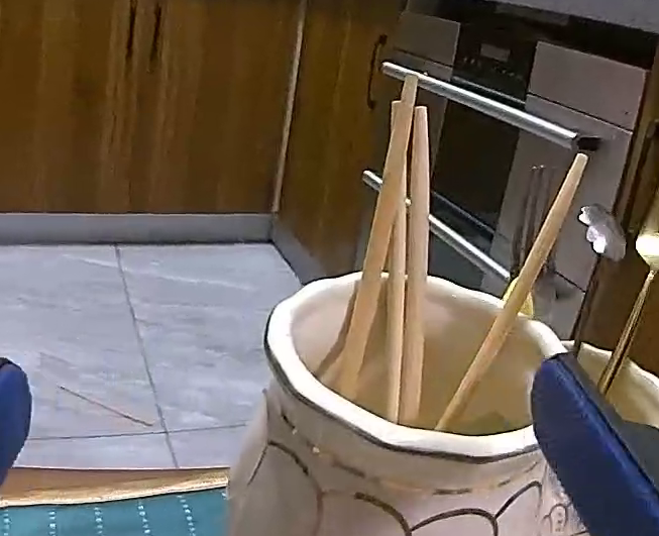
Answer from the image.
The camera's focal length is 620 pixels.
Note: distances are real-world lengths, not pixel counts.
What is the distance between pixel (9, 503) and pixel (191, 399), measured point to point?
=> Estimated: 90.5 centimetres.
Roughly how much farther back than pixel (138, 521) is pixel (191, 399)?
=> Roughly 87.2 centimetres.
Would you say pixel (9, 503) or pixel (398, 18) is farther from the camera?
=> I think pixel (398, 18).
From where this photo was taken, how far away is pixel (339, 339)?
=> The camera is 18.5 centimetres from pixel (339, 339).
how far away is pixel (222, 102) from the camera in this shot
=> It's about 151.5 centimetres away.
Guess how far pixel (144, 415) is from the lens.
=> 104.3 centimetres or so.
